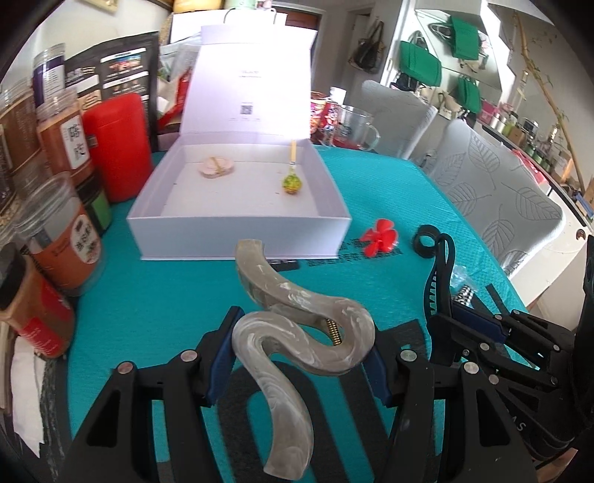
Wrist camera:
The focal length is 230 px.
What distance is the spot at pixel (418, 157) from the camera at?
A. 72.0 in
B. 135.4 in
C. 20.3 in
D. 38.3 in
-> A.
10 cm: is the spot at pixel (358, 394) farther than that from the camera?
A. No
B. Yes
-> B.
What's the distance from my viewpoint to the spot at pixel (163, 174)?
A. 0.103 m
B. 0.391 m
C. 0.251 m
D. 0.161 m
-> C.
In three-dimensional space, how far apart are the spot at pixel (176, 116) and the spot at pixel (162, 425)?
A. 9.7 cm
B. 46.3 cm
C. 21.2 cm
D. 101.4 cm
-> B.
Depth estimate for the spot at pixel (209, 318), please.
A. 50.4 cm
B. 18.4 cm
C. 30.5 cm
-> B.
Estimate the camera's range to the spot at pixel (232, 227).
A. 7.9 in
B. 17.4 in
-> A.
